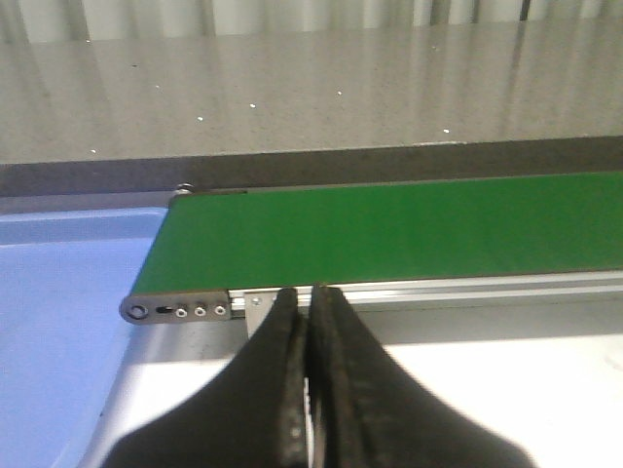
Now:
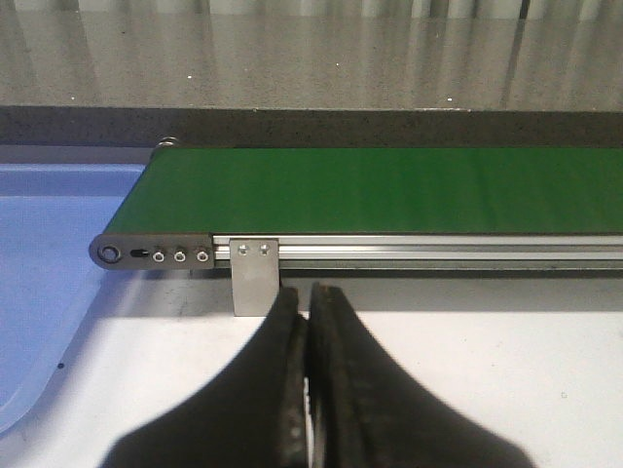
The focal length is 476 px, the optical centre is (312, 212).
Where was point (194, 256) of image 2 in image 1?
[212, 310]
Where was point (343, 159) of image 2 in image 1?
[346, 200]
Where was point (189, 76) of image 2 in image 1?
[199, 117]
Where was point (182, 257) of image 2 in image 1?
[202, 312]
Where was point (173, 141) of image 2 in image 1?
[189, 188]
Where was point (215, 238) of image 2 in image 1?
[231, 292]
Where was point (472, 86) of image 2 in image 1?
[469, 112]
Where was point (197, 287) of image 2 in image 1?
[217, 329]
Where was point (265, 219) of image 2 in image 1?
[275, 271]
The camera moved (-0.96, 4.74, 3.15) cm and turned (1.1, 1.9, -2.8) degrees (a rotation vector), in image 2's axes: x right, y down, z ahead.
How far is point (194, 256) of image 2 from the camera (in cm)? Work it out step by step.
In image 1: (212, 310)
Lens distortion: small
With the camera's turn undone = (212, 310) rotated by (-1.1, -1.9, 2.8) degrees = (190, 315)
Parallax in y = 315 - 256 = 59 px
Pixels from centre = 315 - 212 = 103 px
Depth = (focal length * move down - pixels from centre * move ahead) / parallax = (476 * 4.74 - 103 * 3.15) / 59 = (2256.24 - 324.45) / 59 = 1931.79 / 59 = 32.7 cm
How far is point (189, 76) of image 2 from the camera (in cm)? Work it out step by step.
In image 1: (199, 117)
Lens distortion: small
With the camera's turn undone = (199, 117) rotated by (-1.1, -1.9, 2.8) degrees = (187, 120)
Parallax in y = 120 - 76 = 44 px
Pixels from centre = 120 - 212 = -92 px
Depth = (focal length * move down - pixels from centre * move ahead) / parallax = (476 * 4.74 - (-92) * 3.15) / 44 = (2256.24 - (-289.8)) / 44 = 2546.04 / 44 = 57.9 cm
